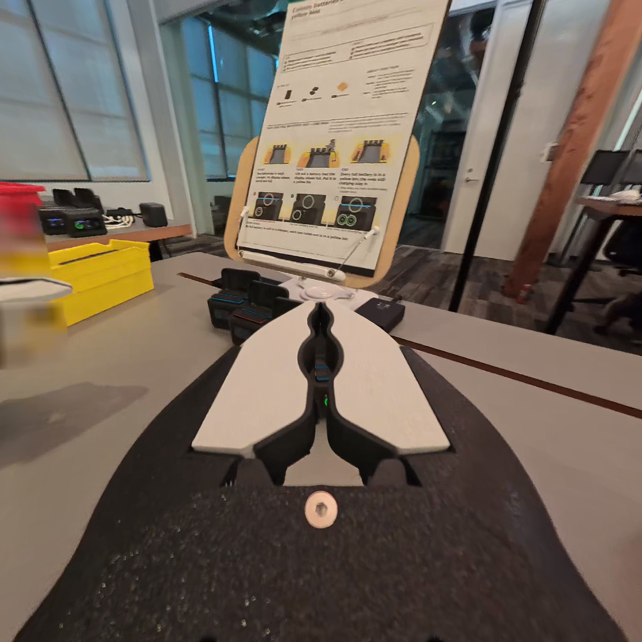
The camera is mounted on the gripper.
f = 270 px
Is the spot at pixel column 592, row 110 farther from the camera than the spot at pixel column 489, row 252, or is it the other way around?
the spot at pixel column 489, row 252
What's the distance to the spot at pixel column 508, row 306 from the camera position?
2.17 metres
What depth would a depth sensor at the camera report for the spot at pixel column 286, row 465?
0.07 metres
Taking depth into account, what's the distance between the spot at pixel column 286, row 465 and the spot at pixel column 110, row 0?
5.16 metres
